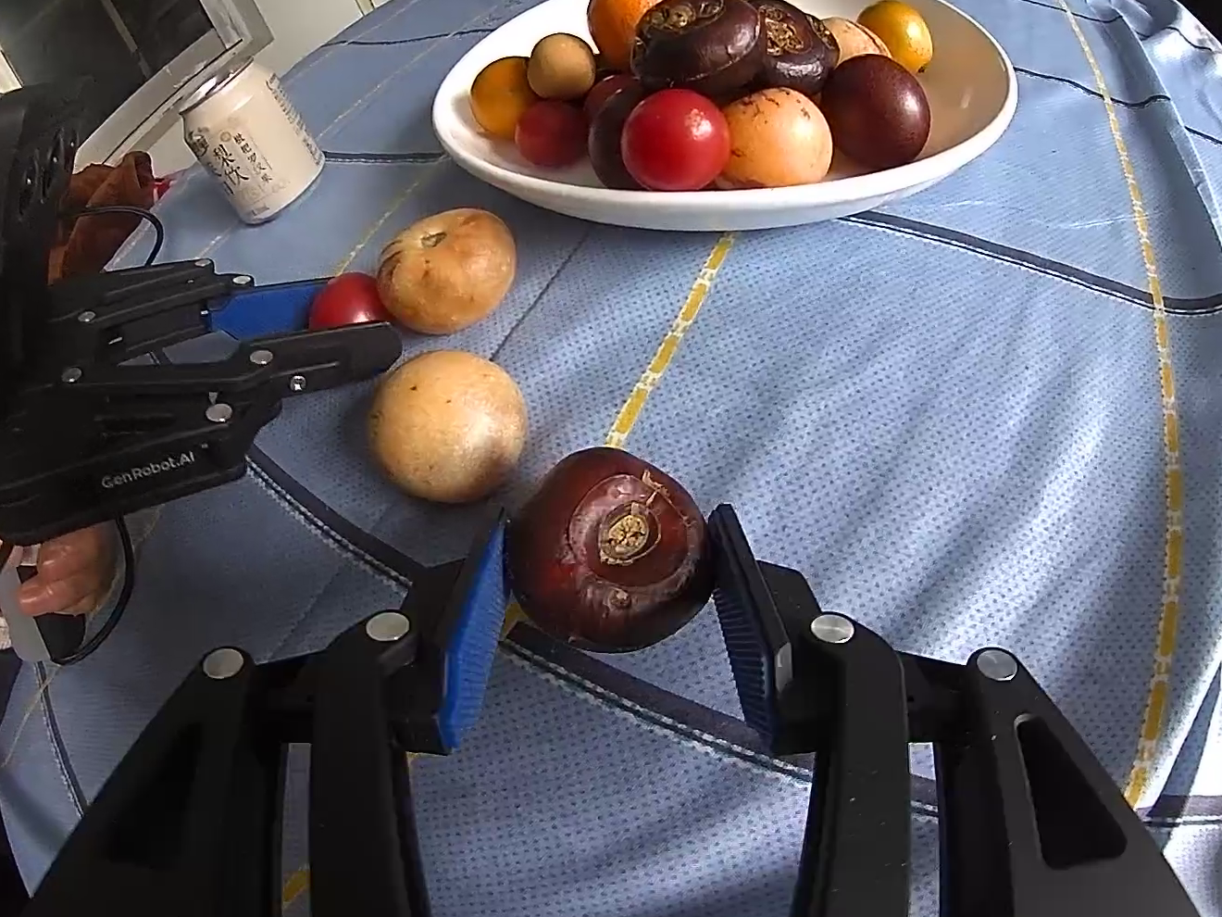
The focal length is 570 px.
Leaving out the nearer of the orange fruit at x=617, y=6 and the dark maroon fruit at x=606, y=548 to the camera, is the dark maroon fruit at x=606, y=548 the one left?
No.

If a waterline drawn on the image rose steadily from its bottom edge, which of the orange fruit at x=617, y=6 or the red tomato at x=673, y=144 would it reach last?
The orange fruit.

